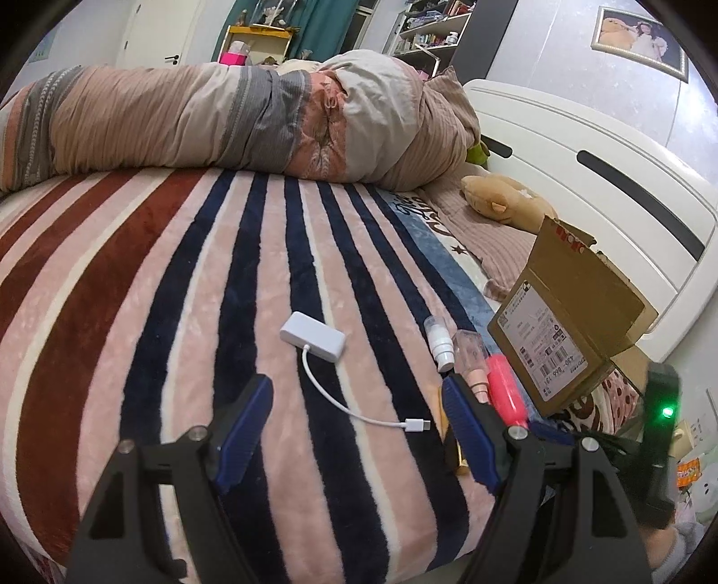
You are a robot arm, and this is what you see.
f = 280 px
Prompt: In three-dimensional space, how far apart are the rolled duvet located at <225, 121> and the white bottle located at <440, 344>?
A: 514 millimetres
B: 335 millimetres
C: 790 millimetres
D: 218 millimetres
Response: A

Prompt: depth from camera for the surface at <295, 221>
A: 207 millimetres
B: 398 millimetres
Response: B

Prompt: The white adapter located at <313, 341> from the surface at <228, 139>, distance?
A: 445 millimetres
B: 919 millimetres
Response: A

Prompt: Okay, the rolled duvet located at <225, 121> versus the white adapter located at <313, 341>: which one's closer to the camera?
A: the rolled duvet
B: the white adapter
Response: B

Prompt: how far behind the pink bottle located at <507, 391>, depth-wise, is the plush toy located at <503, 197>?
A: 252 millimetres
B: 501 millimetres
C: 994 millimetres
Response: A

